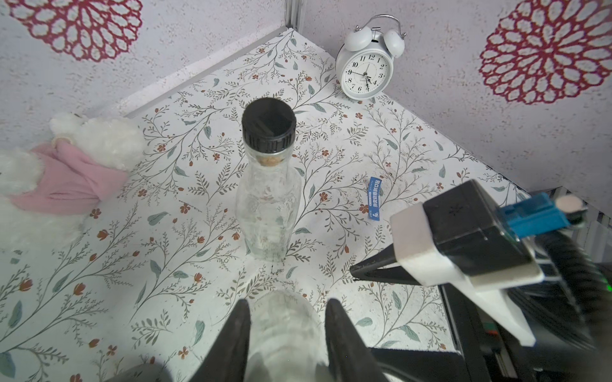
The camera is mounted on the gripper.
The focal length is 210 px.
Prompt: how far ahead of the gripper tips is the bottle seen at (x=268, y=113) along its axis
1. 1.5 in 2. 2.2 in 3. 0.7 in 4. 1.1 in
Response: 2.

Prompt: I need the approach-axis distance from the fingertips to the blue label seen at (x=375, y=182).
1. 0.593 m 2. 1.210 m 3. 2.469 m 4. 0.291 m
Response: 4.

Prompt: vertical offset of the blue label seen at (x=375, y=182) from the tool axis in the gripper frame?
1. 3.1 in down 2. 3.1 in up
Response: 1.

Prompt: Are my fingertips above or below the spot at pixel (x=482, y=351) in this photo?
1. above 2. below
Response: 1.

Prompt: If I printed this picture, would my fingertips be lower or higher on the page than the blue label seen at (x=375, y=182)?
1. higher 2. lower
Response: 2.

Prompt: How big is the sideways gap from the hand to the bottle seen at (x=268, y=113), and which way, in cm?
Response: 1.2 cm left.

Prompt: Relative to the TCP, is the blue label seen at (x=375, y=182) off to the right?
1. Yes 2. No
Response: 1.

